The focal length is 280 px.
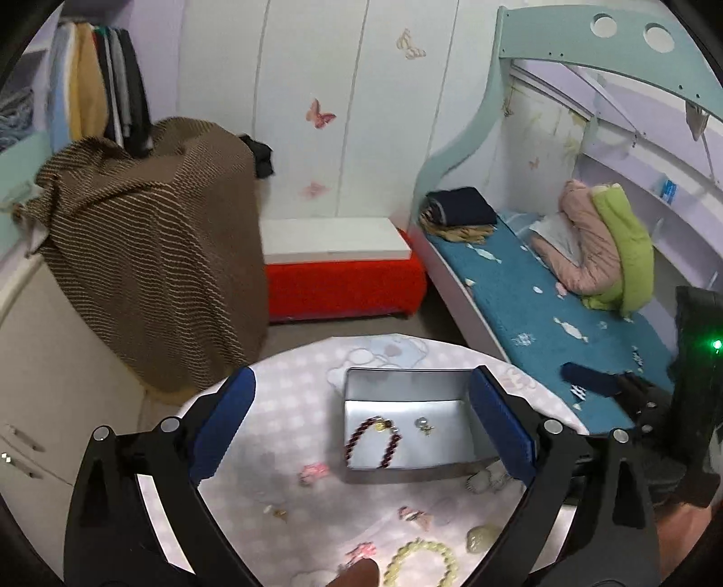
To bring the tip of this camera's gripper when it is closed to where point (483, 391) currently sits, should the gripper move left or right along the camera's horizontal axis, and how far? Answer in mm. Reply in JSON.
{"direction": "right", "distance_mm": 48}

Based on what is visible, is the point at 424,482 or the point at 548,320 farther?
the point at 548,320

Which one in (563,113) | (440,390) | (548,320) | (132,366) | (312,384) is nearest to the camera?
(440,390)

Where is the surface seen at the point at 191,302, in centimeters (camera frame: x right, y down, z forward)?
(-35.4, 2.5, 50.0)

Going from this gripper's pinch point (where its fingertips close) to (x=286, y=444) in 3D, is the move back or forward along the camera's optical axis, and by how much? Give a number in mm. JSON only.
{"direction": "forward", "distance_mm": 106}

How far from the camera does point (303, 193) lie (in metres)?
1.198

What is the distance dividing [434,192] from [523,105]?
0.748 metres

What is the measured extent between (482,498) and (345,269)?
3.115ft

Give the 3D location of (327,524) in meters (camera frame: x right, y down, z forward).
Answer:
(-0.030, 0.207, 0.179)

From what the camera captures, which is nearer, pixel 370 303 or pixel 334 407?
pixel 334 407

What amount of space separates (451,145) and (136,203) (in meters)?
1.274

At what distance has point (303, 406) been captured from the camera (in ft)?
0.895

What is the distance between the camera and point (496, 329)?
31.93 inches

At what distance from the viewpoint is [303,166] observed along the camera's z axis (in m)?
1.114

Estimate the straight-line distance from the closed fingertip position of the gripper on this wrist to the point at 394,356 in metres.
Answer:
0.217

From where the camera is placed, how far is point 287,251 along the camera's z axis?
1043 mm

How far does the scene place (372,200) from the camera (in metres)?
1.294

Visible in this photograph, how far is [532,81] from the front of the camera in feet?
3.013

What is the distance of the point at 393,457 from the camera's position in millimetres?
237

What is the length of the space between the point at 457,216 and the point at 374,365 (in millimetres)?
980

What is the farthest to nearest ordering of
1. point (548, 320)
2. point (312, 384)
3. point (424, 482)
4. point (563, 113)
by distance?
point (563, 113)
point (548, 320)
point (312, 384)
point (424, 482)

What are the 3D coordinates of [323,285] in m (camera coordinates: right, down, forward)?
(-0.155, -0.021, 1.112)

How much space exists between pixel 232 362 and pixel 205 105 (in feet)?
3.285

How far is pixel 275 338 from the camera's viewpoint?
46.39 inches

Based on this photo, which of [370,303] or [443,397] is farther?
[370,303]

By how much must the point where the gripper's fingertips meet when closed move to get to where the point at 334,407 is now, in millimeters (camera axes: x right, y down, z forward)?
(-29, 90, 146)

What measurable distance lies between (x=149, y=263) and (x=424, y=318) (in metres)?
1.236
